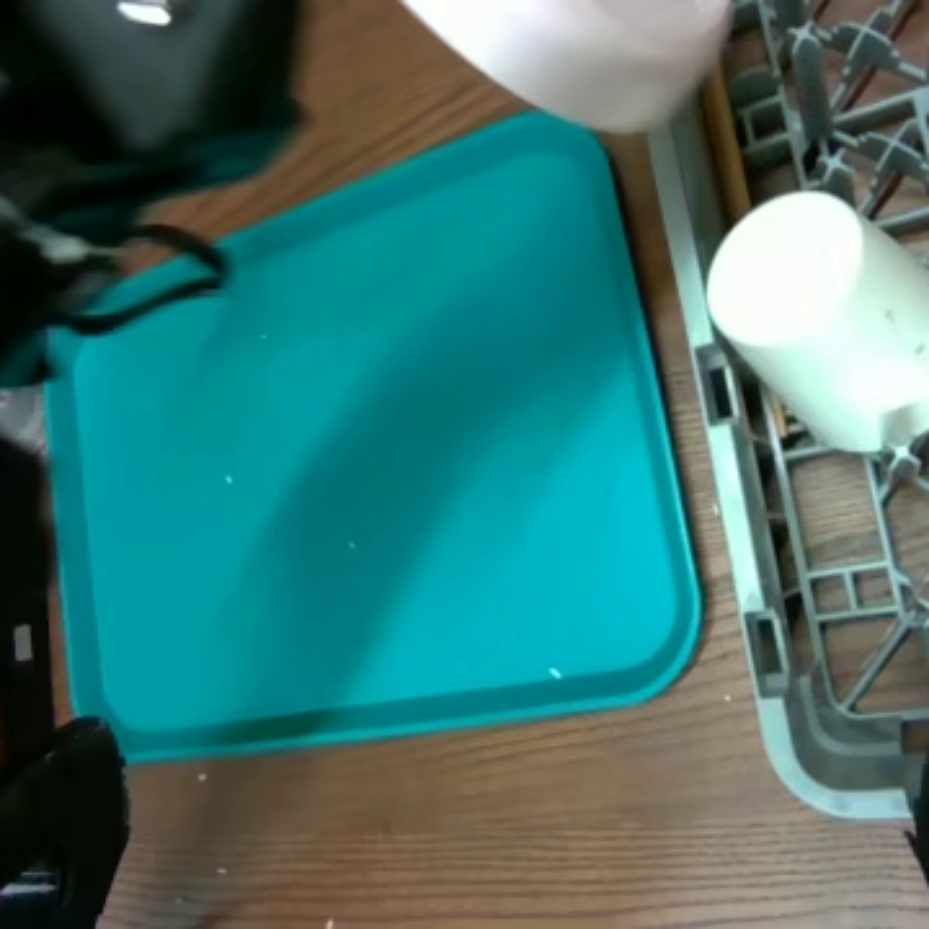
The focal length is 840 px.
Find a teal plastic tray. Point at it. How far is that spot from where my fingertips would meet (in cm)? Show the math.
Where the fingertips would meet: pixel (517, 768), depth: about 9.5 cm
Teal plastic tray: pixel (375, 553), depth: about 46.4 cm
Ahead = object depth - fingertip depth = 46.4 - 9.5 = 36.9 cm
Right of the fingertips: about -7.9 cm
Down from the fingertips: about 1.7 cm
Straight-line distance = sqrt(ahead^2 + right^2 + down^2) = sqrt(36.9^2 + (-7.9)^2 + 1.7^2) = 37.8 cm
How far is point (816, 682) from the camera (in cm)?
33.4
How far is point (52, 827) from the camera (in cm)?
8.0
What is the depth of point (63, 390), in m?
0.568
